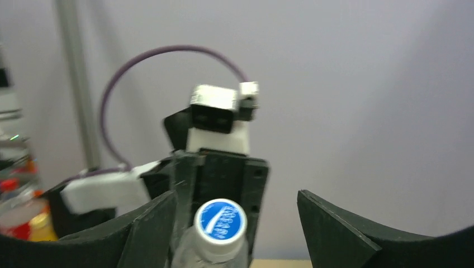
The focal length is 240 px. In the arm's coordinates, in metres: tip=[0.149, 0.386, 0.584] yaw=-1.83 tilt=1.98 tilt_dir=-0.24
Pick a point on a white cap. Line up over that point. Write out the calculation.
White cap: at (219, 218)
Where the gripper would land: (236, 206)
Gap right in the picture ≈ -0.010 m
Gap up in the picture ≈ -0.008 m
Picture right, in the arm's axes = (cos(yaw), sin(yaw)) = (cos(-1.83), sin(-1.83)) = (-0.256, -0.967)
Picture up, in the arm's axes = (-sin(yaw), cos(yaw)) = (0.967, -0.256)
Move = gap right · picture right + gap up · picture up = -0.010 · (-0.256, -0.967) + (-0.008) · (0.967, -0.256) = (-0.005, 0.012) m
Target = tip + move = (0.149, 0.386) + (-0.005, 0.012) = (0.144, 0.398) m
Length of the move = √((-0.005)² + 0.012²) = 0.013 m
Lined up before the move (within 0.02 m)? 0.013 < 0.02, so yes
